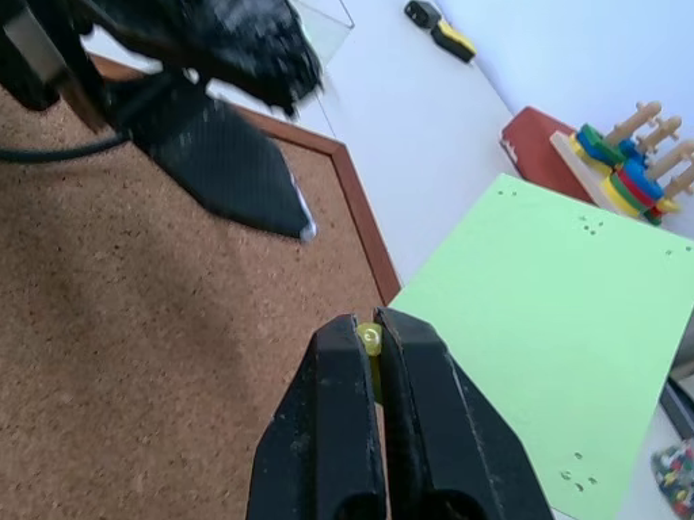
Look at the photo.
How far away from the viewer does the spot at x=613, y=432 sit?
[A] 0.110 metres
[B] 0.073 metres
[A]
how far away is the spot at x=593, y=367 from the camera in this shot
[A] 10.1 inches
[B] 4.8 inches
[B]
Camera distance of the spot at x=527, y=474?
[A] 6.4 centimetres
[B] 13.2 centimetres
[A]
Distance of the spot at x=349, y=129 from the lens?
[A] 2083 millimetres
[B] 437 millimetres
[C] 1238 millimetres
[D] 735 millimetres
[B]
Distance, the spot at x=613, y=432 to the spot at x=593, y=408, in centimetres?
0.6 centimetres.
